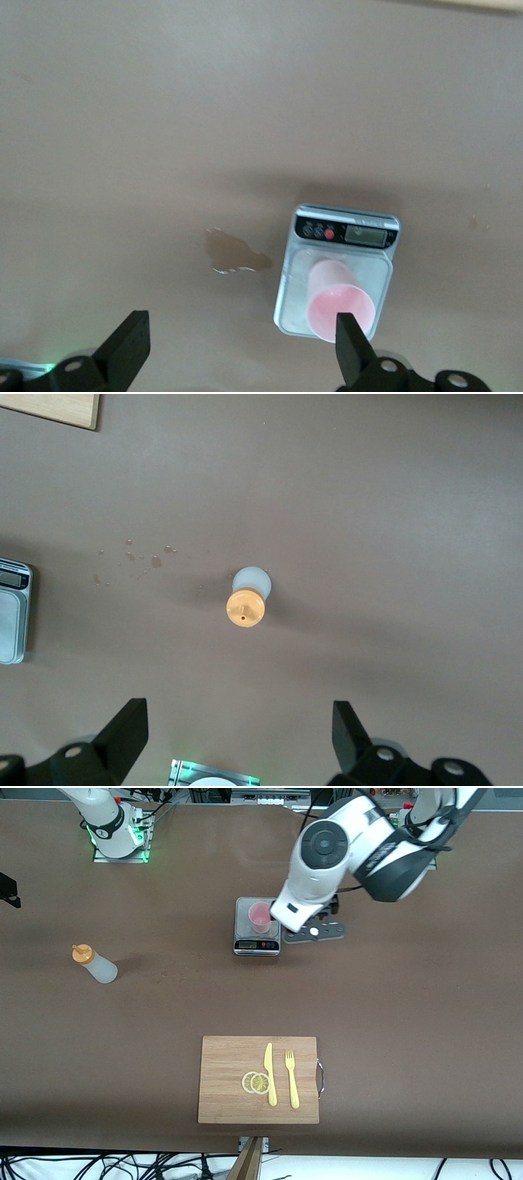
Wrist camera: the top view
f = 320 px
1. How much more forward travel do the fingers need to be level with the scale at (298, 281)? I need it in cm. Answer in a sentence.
Ignoring sideways offset, the scale at (298, 281) is ahead of the fingertips along the gripper's axis by 26.4 centimetres.
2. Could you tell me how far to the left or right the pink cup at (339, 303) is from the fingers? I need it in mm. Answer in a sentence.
The lateral offset of the pink cup at (339, 303) from the gripper fingertips is 93 millimetres to the right.
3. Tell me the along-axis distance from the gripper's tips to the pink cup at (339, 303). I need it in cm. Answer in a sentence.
Looking down the gripper's axis, the fingertips are behind the pink cup at (339, 303) by 18.0 centimetres.
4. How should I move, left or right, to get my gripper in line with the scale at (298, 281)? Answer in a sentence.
In this image, the scale at (298, 281) sits on the gripper's right.
